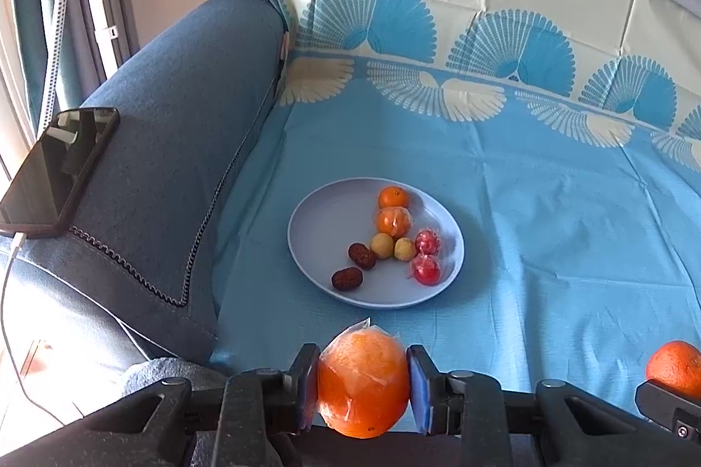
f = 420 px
How far is the plate seen at x=335, y=217 from the armrest seen at x=193, y=99? Tell me briefly. -> Estimated: 0.223 metres.
Which is farther out, the phone or the plastic-wrapped orange seen at x=364, y=373? Answer in a sentence. -> My answer is the phone.
Q: distance between the phone seen at x=38, y=204 and the plastic-wrapped orange seen at x=364, y=373? Tell me briefly. -> 0.306 metres or so.
